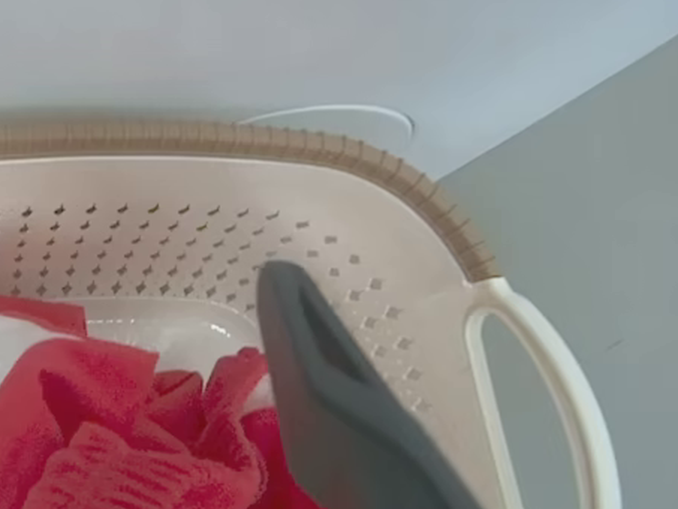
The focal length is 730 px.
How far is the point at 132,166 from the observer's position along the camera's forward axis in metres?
0.277

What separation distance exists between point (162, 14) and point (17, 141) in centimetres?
7.2

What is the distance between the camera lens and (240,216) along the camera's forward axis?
0.314 meters

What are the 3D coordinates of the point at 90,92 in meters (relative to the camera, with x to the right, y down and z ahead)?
(-0.089, -0.060, 0.258)

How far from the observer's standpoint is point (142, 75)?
0.839ft

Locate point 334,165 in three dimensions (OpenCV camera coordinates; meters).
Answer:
(-0.002, -0.034, 0.291)

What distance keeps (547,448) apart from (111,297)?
28.7 centimetres

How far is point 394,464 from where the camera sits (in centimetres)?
7.6

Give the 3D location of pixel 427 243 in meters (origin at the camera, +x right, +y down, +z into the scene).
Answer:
(0.030, -0.004, 0.286)

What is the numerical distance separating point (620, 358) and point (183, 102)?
0.366 meters

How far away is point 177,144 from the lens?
275mm

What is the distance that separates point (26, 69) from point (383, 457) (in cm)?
20.2

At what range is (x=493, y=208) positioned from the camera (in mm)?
528

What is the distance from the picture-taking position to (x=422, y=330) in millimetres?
289

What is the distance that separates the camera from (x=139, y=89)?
266 mm

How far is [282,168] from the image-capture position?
0.956 feet
